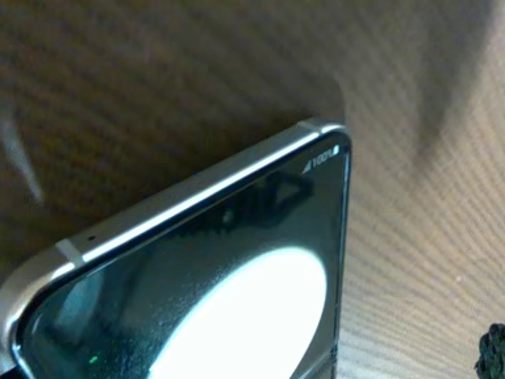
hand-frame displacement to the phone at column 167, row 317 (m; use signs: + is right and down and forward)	[-0.025, -0.016, -0.008]
